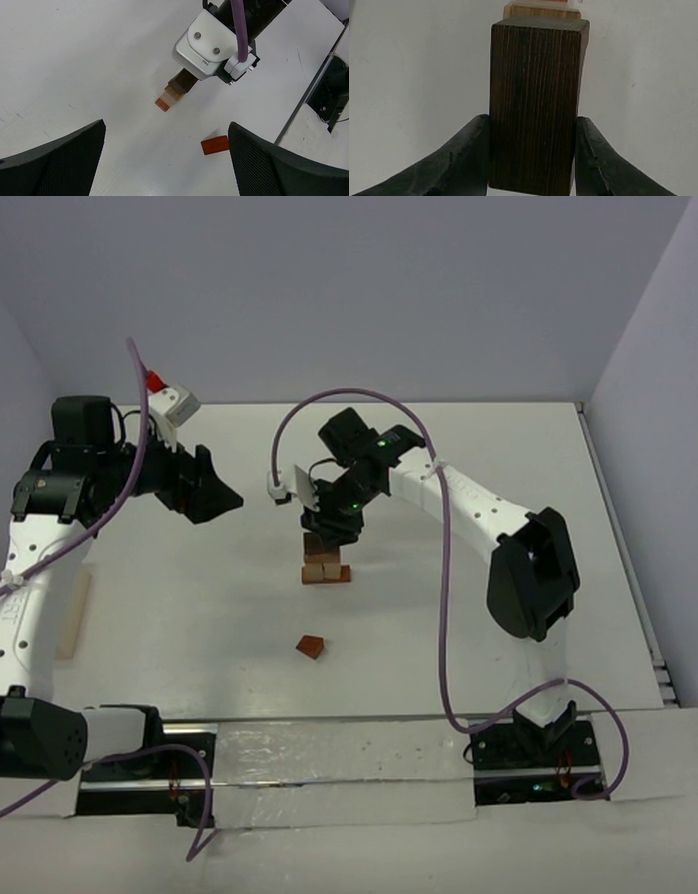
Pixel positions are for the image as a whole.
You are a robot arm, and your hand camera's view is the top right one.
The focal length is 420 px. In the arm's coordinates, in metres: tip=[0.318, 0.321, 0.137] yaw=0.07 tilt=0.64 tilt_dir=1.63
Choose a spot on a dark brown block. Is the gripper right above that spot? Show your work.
Dark brown block: pixel (536, 106)
Spot straight below the gripper: (532, 125)
Offset right in the picture ≈ 0.002 m
Offset up in the picture ≈ 0.009 m
Picture right, in the arm's axes = (cos(yaw), sin(yaw)) = (cos(0.07), sin(0.07)) = (0.998, 0.070)
Picture up, in the arm's axes = (-sin(yaw), cos(yaw)) = (-0.070, 0.998)
Move = offset right × picture right + offset up × picture up = 0.002 × (0.998, 0.070) + 0.009 × (-0.070, 0.998) = (0.001, 0.009) m
Target = tip + move = (0.318, 0.321) + (0.001, 0.009) = (0.319, 0.330) m
Distance to move = √(0.001² + 0.009²) = 0.009 m
Lined up (within 0.02 m)? 0.009 < 0.02, so yes
